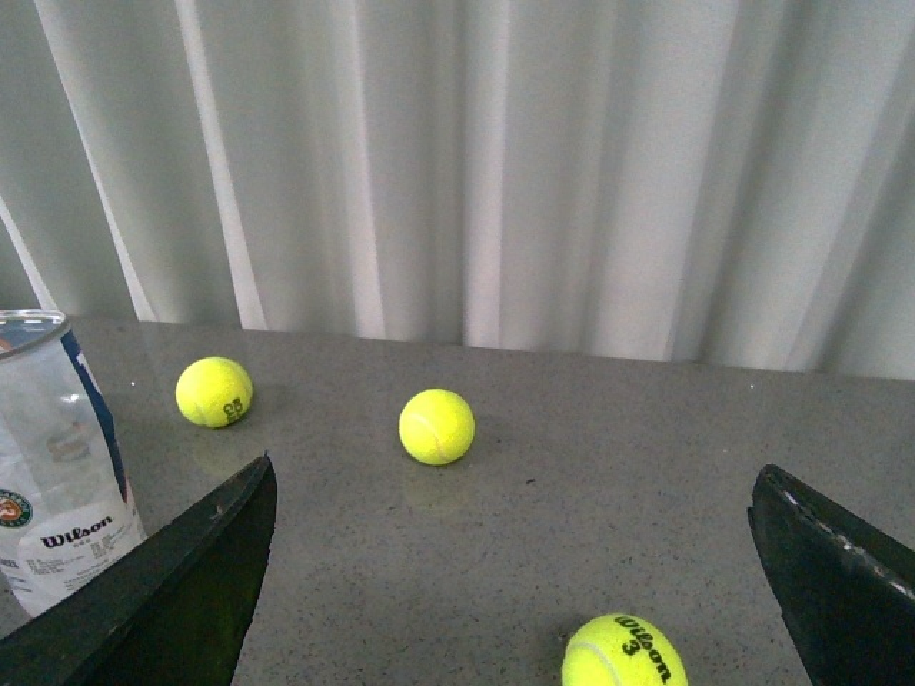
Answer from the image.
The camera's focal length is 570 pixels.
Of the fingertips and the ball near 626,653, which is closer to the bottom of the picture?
The ball near 626,653.
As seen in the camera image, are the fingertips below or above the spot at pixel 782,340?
Below.
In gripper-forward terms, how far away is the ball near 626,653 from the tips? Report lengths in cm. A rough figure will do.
10 centimetres.
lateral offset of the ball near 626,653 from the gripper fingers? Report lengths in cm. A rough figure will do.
8 centimetres to the right.
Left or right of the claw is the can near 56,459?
Left.
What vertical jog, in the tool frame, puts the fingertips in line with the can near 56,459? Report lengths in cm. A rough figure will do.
12 centimetres down.
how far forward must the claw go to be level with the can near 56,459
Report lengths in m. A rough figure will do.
0.15 metres.
